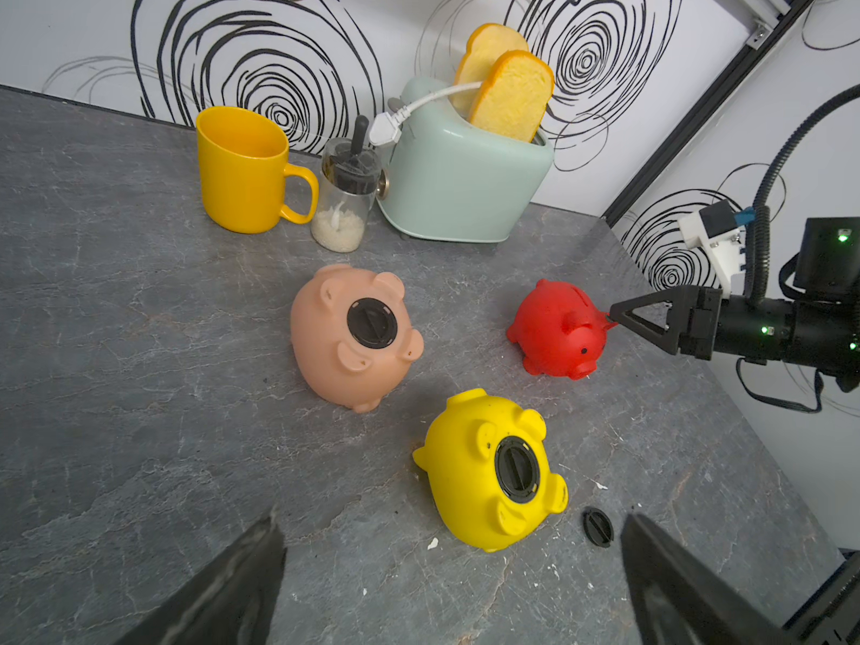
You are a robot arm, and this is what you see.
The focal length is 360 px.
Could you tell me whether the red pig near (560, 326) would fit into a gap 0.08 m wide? no
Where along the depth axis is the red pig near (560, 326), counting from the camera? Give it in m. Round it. around 0.43 m
